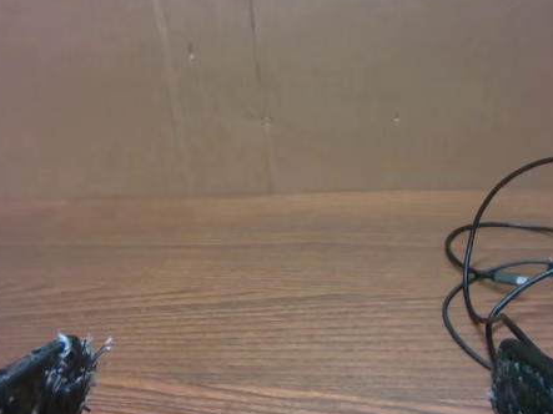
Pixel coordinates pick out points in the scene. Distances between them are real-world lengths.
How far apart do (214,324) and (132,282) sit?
13.7 centimetres

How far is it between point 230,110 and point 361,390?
451mm

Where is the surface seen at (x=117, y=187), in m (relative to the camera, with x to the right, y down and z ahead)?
(-0.276, -0.034, 0.723)

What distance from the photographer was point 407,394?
0.288 m

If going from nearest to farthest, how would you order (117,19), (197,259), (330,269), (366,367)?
(366,367)
(330,269)
(197,259)
(117,19)

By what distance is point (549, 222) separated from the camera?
0.475m

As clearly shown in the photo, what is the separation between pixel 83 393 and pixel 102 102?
2.125ft

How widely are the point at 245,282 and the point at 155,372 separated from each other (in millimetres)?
135

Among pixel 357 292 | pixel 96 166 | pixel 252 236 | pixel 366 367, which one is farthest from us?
pixel 96 166

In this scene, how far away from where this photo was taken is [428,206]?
0.553 metres

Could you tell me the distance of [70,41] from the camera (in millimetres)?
630

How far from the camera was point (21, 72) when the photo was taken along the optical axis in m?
0.670

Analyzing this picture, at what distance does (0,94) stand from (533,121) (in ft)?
2.718

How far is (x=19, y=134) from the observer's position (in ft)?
2.361

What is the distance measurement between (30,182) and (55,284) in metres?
0.359

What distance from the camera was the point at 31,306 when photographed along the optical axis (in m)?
0.455

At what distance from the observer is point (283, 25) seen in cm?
55.4

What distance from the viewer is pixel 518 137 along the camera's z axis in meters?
0.545

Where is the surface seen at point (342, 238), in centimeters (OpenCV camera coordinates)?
(8.3, 4.0, 50.3)

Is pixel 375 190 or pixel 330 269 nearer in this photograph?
pixel 330 269

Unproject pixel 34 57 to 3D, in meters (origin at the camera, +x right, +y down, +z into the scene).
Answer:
(-0.380, -0.235, 0.654)

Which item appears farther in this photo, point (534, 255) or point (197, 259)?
point (197, 259)

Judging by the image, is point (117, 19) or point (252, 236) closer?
point (252, 236)
